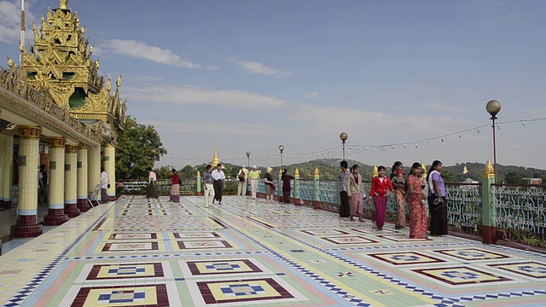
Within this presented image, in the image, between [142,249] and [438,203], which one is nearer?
[142,249]

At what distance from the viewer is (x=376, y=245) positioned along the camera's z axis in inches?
279

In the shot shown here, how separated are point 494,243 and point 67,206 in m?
9.75

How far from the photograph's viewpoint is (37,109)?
7227 millimetres

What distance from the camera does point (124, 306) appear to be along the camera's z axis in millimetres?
3822

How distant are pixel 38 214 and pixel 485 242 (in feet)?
35.0

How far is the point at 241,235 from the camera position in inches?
321

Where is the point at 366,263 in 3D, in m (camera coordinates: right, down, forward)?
(1.19, 1.41, 5.63)

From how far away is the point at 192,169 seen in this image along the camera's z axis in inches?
1585

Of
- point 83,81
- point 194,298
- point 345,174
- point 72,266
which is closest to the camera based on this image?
point 194,298

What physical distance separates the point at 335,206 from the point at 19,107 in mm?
9174

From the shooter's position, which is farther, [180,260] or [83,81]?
[83,81]

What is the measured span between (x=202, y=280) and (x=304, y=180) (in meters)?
10.9

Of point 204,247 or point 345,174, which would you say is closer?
point 204,247

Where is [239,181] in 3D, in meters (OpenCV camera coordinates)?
(-1.72, 1.42, 22.53)

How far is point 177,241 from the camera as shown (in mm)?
7379

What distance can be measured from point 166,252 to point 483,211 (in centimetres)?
513

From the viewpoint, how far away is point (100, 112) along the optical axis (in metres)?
15.6

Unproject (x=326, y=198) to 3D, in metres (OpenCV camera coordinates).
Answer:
(1.65, 1.38, 13.62)

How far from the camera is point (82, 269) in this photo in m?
5.30

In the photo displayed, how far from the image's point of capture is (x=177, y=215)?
12062 mm

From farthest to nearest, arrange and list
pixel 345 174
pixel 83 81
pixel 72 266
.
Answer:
pixel 83 81
pixel 345 174
pixel 72 266

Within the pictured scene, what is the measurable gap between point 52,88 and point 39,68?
2.73 ft
